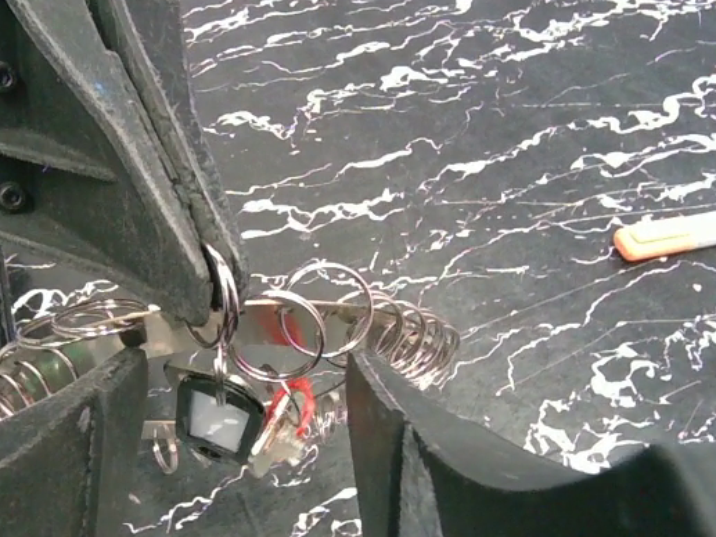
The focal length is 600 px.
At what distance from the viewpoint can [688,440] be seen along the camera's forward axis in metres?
0.342

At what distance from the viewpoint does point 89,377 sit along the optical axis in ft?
0.374

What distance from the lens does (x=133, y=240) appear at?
0.409 feet

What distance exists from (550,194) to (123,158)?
1.269ft

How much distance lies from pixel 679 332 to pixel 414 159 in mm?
212

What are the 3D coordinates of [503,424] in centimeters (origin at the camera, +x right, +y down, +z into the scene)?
(7.9, 8.6, 34.2)

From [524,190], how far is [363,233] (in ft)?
0.409

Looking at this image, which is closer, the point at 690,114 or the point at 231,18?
the point at 690,114

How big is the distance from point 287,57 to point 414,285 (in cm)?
28.1

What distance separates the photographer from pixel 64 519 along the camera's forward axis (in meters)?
0.084

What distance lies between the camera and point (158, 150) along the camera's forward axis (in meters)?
0.121

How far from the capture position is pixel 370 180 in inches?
18.09

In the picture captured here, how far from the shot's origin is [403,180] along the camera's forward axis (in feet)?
1.511

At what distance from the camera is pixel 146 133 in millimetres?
120

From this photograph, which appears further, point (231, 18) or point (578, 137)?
point (231, 18)

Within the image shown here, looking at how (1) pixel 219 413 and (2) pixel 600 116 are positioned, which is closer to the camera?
(1) pixel 219 413

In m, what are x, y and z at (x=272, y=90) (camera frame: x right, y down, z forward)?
(-0.077, -0.156, 0.528)

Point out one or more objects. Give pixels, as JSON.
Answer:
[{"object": "silvery coiled metal keyring", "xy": [310, 314]}]
